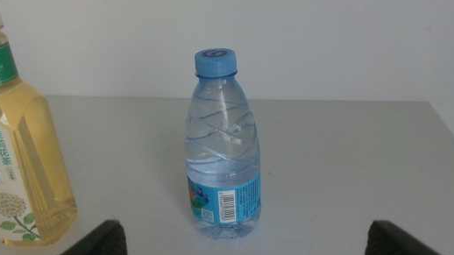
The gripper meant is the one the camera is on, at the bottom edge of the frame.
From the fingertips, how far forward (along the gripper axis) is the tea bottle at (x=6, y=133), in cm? The tea bottle at (x=6, y=133): 17.9 centimeters.
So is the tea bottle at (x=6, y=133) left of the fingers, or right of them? Left for the tea bottle at (x=6, y=133).
